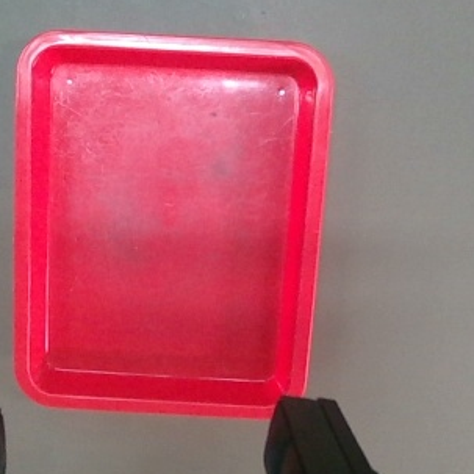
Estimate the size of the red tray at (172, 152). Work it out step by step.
Actual span ~ 33.1 cm
Edge pixels: (158, 411), (177, 37)
Apparent span = sqrt((177 - 158)**2 + (411 - 37)**2) = 374 px
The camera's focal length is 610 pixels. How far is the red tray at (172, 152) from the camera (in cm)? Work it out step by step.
Depth = focal length * actual span / apparent span = 610 * 33.1 / 374 = 54.0 cm
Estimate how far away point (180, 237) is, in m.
0.552
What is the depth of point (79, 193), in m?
0.548
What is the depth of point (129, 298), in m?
0.563
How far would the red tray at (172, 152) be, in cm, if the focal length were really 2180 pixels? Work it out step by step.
Depth = focal length * actual span / apparent span = 2180 * 33.1 / 374 = 192.9 cm
